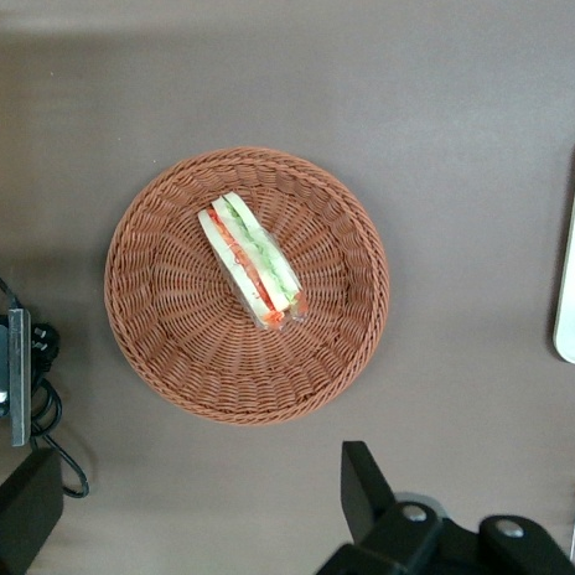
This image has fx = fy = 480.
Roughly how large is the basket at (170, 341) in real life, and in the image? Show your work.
Physical size: about 29.3 cm
Opposite edges: (104, 286), (388, 286)
Apparent size = 388 - 104 = 284 px
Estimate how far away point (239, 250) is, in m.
0.46
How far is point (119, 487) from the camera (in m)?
0.61
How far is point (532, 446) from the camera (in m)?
0.59
